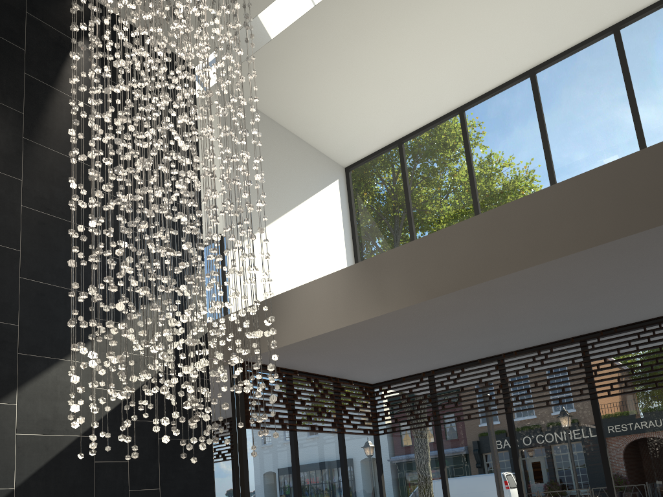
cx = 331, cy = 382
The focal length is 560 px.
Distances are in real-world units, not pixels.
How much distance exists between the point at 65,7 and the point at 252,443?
4085 millimetres

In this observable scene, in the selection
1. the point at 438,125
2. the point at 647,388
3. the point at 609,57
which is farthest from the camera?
the point at 438,125

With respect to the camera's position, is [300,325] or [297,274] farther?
[297,274]

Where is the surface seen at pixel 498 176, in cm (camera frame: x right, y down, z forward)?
(191, -237, 641)

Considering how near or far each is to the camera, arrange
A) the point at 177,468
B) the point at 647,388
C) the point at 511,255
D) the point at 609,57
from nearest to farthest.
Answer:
the point at 511,255
the point at 177,468
the point at 647,388
the point at 609,57

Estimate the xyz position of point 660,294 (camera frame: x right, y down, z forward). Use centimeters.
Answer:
(267, -71, 453)

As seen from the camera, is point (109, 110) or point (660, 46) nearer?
point (109, 110)

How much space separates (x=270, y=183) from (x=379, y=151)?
6.18 ft

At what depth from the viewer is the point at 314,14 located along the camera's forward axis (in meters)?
5.31

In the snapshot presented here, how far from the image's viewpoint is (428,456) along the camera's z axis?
6.59 meters

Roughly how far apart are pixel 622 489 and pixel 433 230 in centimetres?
361

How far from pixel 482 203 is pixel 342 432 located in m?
3.12

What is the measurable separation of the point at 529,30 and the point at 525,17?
195 mm

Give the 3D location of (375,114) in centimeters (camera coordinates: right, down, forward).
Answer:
(53, -326, 678)

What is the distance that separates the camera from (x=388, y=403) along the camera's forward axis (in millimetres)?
6929

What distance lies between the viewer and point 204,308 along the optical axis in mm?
3139

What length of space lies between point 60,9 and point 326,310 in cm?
334

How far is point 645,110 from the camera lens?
18.1 feet

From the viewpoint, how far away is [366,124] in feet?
22.8

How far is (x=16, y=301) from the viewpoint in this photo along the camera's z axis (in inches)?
153

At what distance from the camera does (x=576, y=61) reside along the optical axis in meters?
5.99

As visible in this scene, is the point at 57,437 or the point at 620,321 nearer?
the point at 57,437

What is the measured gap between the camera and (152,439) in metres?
4.54
